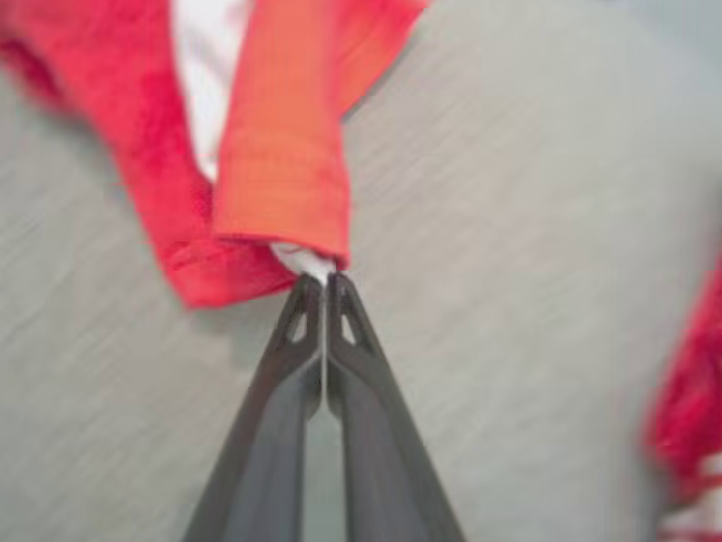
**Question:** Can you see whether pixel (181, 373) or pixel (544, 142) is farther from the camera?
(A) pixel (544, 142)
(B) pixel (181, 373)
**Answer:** A

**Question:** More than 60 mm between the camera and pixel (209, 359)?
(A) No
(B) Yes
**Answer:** B

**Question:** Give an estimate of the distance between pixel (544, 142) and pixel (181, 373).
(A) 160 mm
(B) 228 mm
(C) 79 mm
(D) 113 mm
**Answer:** D

